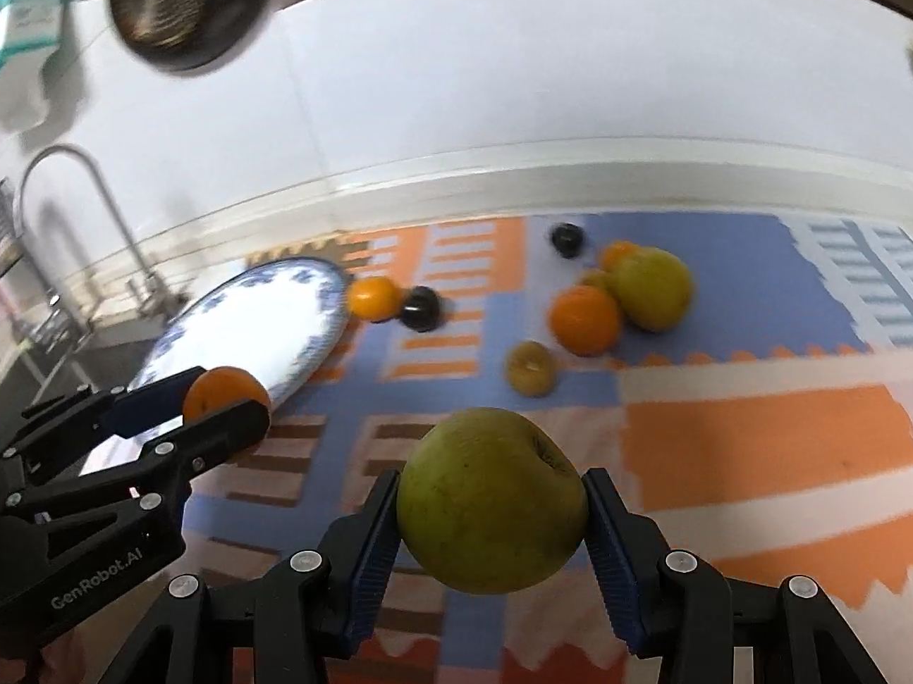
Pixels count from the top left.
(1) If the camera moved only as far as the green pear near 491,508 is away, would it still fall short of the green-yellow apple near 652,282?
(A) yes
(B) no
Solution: A
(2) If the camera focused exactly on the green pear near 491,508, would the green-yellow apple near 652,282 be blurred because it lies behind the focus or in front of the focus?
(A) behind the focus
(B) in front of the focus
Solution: A
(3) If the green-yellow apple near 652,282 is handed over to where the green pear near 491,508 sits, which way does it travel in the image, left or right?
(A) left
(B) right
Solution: A
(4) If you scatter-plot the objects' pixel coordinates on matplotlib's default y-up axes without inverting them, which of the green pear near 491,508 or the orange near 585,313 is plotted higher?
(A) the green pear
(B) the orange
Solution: A
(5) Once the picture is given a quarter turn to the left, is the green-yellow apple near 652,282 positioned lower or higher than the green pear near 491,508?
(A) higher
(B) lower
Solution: A
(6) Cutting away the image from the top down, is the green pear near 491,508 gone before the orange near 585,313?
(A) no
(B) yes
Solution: A
